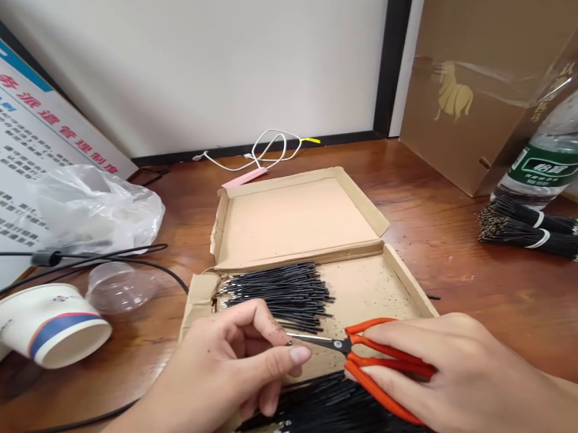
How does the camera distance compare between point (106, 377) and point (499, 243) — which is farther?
point (499, 243)

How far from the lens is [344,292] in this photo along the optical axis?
259 mm

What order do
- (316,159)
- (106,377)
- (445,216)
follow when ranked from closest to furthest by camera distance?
1. (106,377)
2. (445,216)
3. (316,159)

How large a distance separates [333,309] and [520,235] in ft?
0.762

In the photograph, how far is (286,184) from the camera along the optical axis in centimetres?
44.8

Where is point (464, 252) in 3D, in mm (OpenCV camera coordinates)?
(211, 57, 289)

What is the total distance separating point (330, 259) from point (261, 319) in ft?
0.454

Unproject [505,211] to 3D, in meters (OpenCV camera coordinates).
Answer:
(0.265, -0.007, 0.293)

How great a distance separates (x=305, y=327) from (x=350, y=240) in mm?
133

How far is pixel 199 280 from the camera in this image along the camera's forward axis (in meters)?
0.274

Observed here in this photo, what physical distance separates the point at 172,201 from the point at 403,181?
0.433 metres

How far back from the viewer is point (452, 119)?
39.6 centimetres

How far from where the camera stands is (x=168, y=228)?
0.410 m

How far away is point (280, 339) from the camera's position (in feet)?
0.563

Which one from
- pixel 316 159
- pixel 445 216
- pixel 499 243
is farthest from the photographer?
pixel 316 159

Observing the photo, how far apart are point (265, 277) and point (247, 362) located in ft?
0.417

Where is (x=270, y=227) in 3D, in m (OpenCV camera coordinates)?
(-0.025, 0.021, 0.343)

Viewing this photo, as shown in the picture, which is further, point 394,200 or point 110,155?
point 110,155

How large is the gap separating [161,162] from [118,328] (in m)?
0.546

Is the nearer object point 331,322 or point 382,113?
point 331,322

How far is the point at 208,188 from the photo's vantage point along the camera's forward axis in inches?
20.51

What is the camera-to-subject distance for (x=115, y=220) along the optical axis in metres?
0.330

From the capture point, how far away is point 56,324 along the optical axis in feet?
0.763
